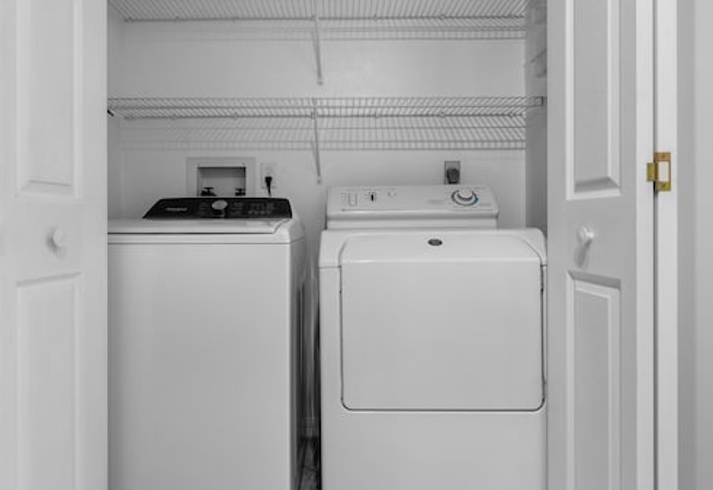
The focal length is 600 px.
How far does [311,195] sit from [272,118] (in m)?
0.36

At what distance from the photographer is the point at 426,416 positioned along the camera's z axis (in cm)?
176

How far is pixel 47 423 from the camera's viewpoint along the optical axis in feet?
4.51

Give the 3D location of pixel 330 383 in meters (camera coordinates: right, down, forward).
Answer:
(-0.08, 0.40, 1.76)

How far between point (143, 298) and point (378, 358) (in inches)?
28.4

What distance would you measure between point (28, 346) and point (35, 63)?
2.01ft

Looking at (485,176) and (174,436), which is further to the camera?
(485,176)

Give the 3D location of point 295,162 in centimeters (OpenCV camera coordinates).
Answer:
(-26, -35, 256)

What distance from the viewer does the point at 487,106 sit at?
2.36 meters

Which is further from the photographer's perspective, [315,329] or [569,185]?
[315,329]

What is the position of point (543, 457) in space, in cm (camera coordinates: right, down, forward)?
(54, 61, 175)

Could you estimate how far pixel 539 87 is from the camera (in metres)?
2.36

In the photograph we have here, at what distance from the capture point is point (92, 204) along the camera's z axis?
1573 millimetres

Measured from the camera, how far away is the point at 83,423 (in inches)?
60.4

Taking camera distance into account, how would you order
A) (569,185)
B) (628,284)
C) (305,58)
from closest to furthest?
(628,284), (569,185), (305,58)

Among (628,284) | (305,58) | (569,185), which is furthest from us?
(305,58)

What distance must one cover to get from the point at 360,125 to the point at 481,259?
1037 millimetres

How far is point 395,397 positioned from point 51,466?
0.89m

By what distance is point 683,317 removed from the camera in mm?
1248

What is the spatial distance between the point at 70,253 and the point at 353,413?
34.7 inches

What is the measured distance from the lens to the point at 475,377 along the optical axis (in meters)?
1.75

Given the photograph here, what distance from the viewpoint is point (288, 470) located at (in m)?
1.83

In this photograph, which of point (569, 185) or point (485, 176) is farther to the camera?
point (485, 176)
